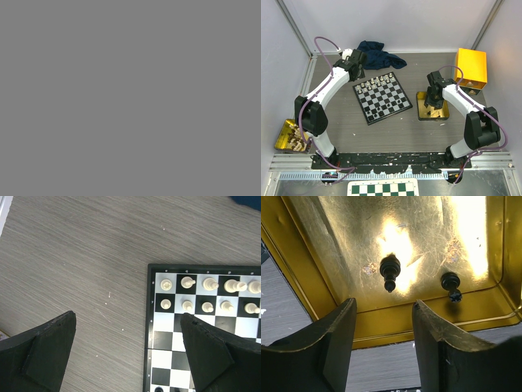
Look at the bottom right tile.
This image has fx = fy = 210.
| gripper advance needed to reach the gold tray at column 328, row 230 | 65 millimetres |
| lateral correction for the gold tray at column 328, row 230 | left |
